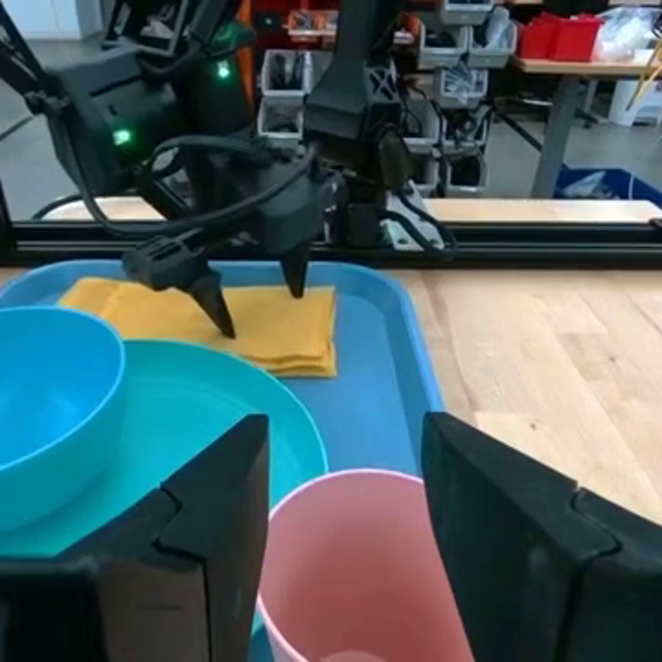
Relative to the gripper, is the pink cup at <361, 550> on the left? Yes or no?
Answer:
No.
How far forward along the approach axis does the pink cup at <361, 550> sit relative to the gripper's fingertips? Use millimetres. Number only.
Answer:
89
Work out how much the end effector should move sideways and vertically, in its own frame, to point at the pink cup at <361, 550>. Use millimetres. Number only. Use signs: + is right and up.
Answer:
(19, -103)
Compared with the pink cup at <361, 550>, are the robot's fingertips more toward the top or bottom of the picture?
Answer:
Top.
